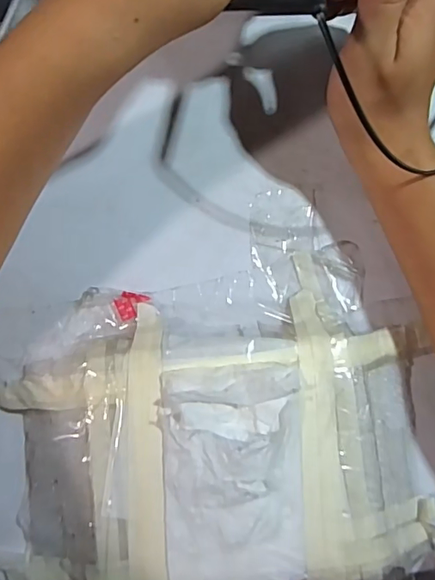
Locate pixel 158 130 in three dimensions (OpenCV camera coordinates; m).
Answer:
(-0.041, -0.111, 0.338)

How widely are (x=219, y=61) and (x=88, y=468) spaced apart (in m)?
0.279

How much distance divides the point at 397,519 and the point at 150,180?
26.2cm

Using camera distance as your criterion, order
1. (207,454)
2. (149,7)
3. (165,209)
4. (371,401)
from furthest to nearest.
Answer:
(165,209) → (371,401) → (207,454) → (149,7)

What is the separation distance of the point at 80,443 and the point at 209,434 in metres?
0.077

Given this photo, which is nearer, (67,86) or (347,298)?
(67,86)

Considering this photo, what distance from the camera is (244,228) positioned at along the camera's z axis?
0.336 metres

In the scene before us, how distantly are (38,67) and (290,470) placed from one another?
9.55 inches

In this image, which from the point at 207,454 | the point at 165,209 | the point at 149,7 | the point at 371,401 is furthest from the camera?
the point at 165,209

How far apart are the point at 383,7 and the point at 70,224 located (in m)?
0.222

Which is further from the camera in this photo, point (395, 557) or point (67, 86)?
point (395, 557)

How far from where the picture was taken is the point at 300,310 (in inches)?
12.74

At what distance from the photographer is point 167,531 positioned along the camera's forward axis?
0.280 meters

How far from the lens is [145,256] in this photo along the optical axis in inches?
12.99

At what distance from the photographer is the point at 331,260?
33.3cm

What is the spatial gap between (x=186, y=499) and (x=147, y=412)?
5.2cm

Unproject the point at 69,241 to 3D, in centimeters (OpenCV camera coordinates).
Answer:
(-9.8, -3.3, 32.7)

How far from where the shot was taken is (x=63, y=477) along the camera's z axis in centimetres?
29.5

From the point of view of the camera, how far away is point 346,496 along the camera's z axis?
0.953ft

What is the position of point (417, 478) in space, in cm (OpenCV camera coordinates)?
(12.6, 11.8, 32.0)

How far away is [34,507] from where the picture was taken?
12.07 inches

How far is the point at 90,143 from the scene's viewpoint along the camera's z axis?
33.3 cm

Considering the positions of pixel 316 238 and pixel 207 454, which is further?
pixel 316 238
